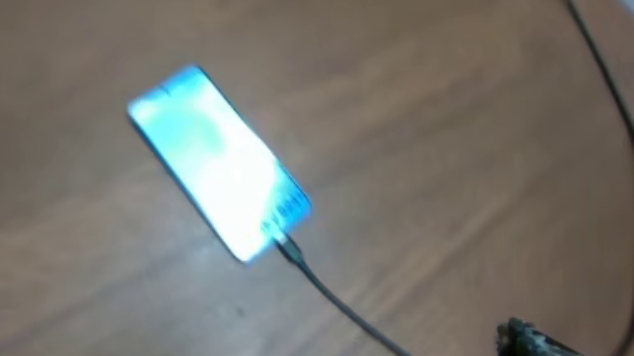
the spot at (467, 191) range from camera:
19.3 inches
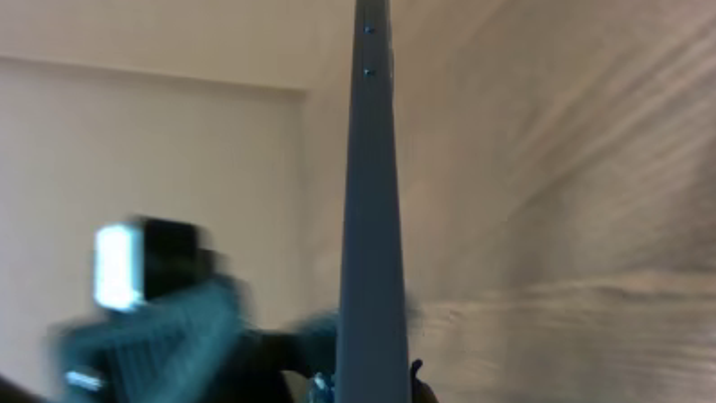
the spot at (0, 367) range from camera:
32.6 inches
